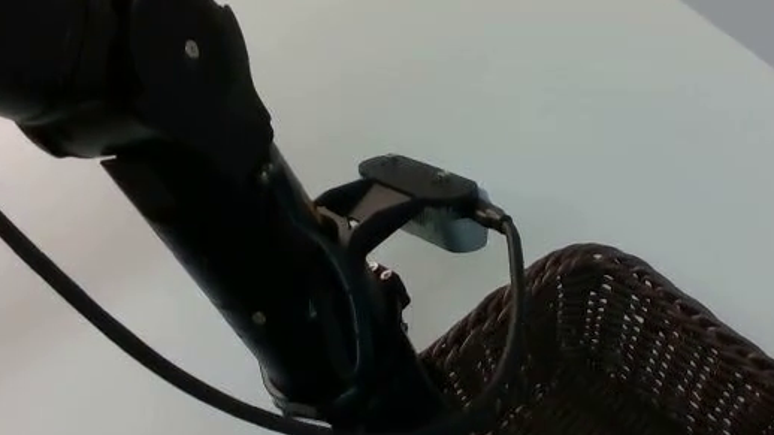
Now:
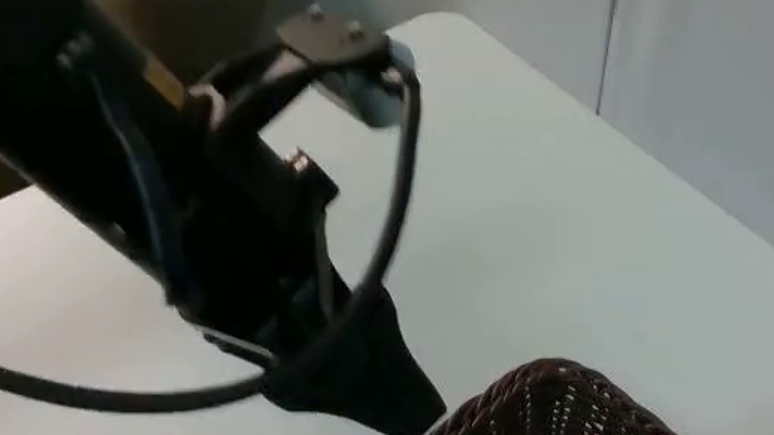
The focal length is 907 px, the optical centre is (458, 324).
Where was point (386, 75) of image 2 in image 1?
moved
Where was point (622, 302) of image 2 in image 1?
[664, 180]
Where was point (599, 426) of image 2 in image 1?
[639, 319]
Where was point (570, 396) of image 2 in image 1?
[606, 286]
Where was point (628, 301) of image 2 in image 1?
[671, 178]
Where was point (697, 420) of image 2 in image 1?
[747, 310]
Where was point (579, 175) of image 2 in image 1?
[616, 37]
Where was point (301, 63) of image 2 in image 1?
moved
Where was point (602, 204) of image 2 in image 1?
[643, 69]
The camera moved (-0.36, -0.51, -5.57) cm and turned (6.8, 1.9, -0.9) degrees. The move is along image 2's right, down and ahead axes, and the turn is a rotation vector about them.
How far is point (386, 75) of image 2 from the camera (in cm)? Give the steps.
Same point in image 1: it moved, so can't triangulate
Depth ≈ 32.3 cm
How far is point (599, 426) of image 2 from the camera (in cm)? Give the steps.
Same point in image 1: (639, 319)
Lens distortion: small
Without the rotation = (639, 319) rotated by (-6.8, -1.9, 0.9) degrees = (608, 429)
Shift in x = 608 − 599 = 9 px, too small to triangulate
Depth ≈ 53.9 cm
